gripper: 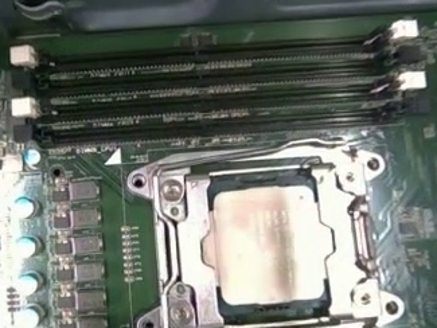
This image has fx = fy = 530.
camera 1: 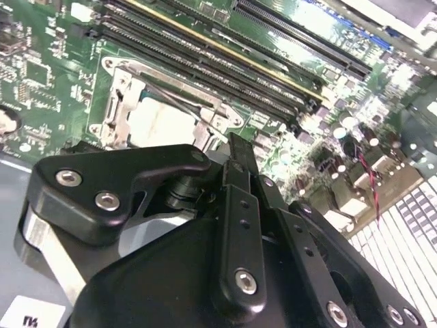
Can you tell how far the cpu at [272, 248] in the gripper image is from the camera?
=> 0.208 meters or so.
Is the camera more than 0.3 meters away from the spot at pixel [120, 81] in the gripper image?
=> No.
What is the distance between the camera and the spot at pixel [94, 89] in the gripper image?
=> Estimated at 0.211 meters.
